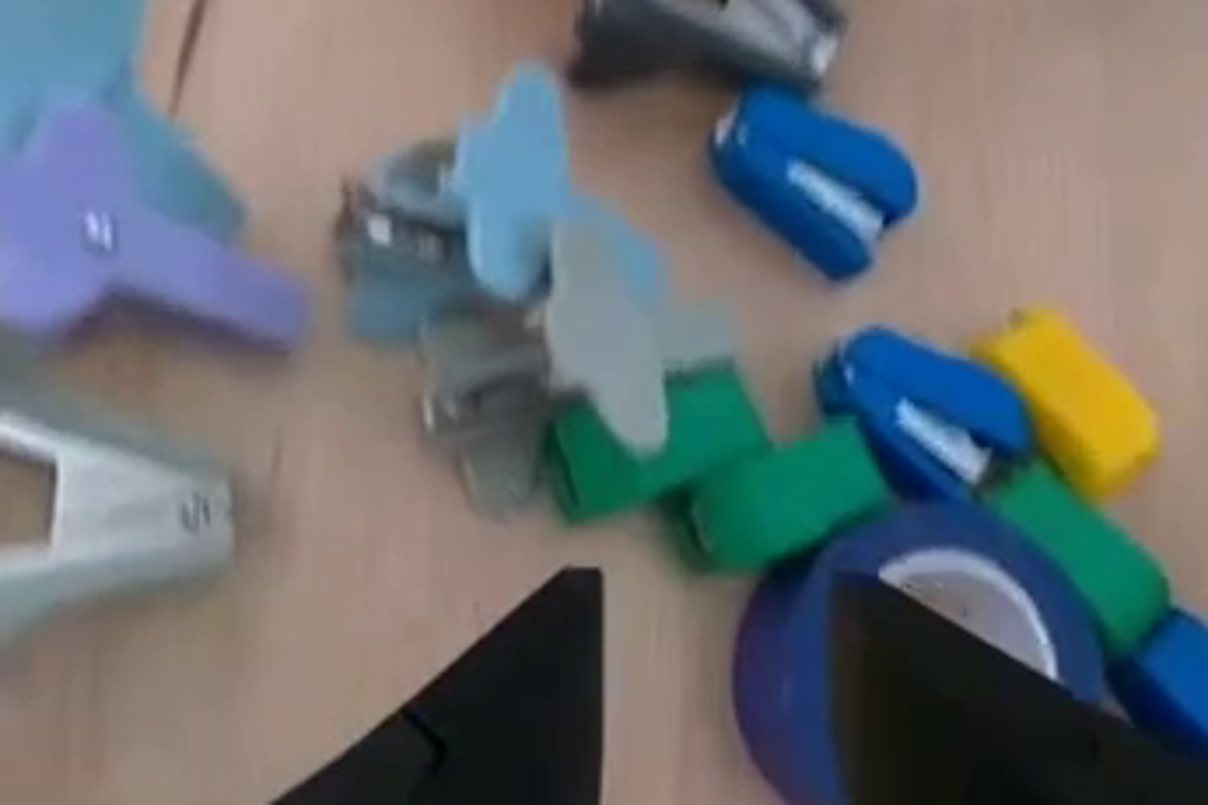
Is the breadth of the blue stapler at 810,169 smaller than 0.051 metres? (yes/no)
yes
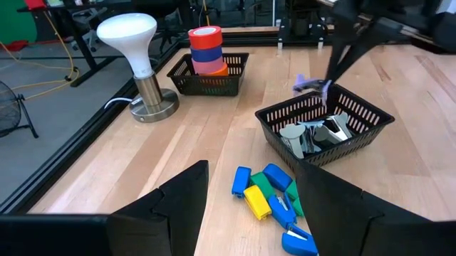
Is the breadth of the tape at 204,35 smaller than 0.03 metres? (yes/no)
no
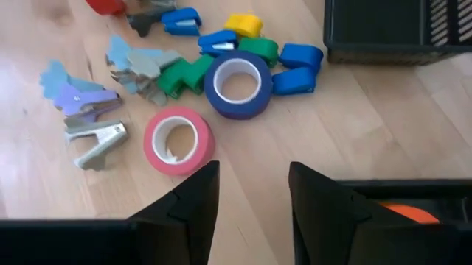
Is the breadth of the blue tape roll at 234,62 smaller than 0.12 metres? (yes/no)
yes
